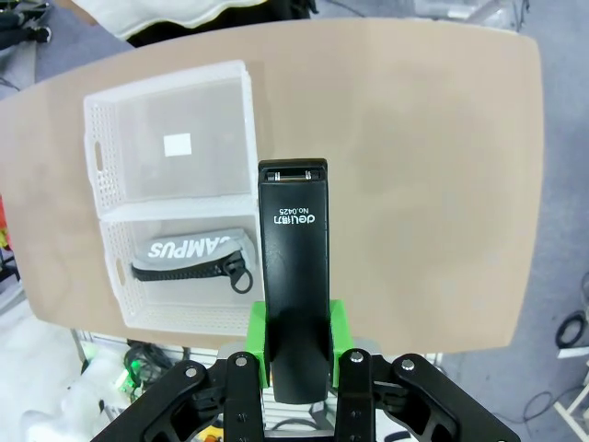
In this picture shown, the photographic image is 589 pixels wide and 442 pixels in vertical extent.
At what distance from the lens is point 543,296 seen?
56.63 inches

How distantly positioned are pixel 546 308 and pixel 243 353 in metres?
1.995

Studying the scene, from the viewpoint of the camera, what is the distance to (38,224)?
0.618 metres

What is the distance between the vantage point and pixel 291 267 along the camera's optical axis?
122mm

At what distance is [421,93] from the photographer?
0.465 m

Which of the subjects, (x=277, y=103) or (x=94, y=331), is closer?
(x=277, y=103)

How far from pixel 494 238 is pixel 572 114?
1.342 meters

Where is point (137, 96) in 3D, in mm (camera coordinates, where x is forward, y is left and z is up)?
(511, 278, 228)

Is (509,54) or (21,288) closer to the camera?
(509,54)

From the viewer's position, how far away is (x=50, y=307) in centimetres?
68.3

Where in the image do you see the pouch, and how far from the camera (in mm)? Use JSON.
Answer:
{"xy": [188, 253], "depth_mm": 536}

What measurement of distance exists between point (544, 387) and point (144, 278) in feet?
7.855

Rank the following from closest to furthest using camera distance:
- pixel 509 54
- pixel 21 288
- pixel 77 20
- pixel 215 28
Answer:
1. pixel 509 54
2. pixel 215 28
3. pixel 77 20
4. pixel 21 288

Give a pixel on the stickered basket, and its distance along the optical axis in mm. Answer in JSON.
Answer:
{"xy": [216, 128], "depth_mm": 516}

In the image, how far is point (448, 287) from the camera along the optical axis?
0.548 m

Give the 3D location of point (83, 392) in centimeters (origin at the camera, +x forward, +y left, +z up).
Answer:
(67.9, 56.3, -44.0)

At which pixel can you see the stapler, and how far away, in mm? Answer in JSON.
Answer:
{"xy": [294, 275], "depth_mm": 123}

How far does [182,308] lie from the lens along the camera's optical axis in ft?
1.999

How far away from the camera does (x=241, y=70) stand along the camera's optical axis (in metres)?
0.418

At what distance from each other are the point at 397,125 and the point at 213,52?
1.038 feet
